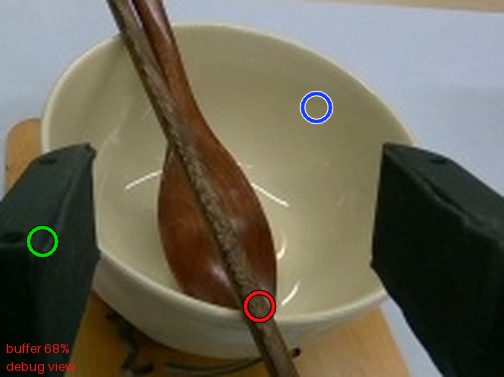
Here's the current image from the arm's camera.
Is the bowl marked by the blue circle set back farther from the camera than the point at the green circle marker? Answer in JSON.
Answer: {"result": true}
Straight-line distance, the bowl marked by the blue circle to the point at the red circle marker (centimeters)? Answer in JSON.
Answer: {"result_cm": 10.8}
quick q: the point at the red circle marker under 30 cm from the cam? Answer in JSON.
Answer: {"result": true}
